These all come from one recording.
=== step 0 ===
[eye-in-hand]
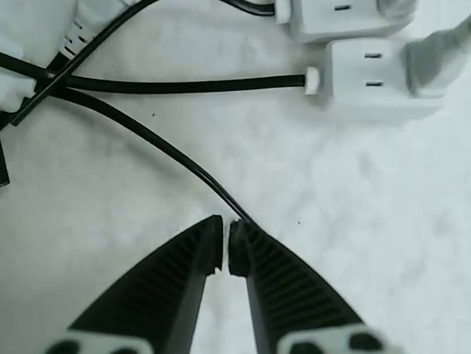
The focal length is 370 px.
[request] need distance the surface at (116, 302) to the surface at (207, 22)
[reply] ~12.8cm
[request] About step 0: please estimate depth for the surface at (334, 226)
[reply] ~17.4cm
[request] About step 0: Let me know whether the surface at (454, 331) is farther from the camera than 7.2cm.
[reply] yep
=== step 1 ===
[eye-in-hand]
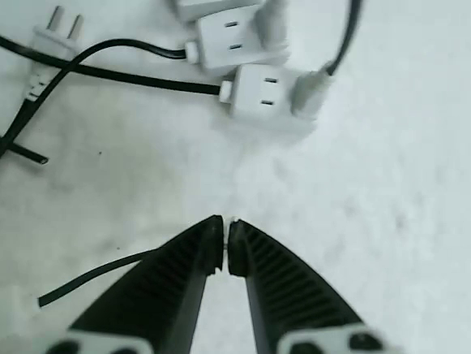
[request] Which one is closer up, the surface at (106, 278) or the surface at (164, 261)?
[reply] the surface at (164, 261)
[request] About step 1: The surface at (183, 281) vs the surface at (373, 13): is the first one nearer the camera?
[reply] yep
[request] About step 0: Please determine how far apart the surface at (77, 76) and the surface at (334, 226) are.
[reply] ~13.6cm
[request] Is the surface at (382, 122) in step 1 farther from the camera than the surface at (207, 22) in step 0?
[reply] yep
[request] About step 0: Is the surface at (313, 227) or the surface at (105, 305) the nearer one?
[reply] the surface at (105, 305)
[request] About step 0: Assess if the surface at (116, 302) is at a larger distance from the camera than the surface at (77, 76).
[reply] nope
